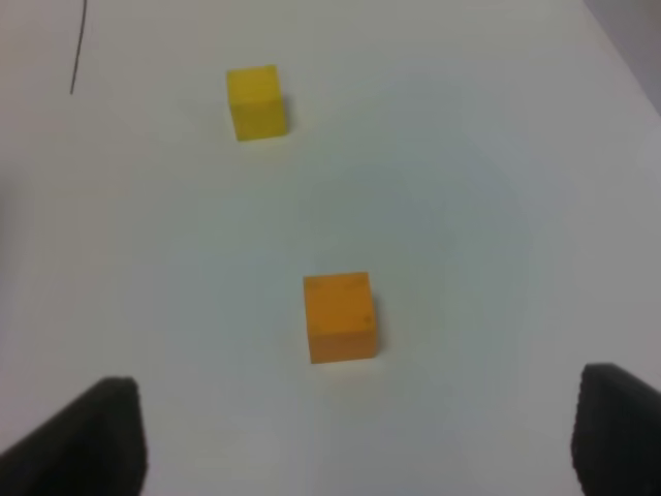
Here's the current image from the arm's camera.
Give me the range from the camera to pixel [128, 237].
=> 43.8 cm
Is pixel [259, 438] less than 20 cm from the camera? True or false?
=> False
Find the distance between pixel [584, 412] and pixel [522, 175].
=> 38.7 cm
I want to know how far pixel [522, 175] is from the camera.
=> 47.6 cm
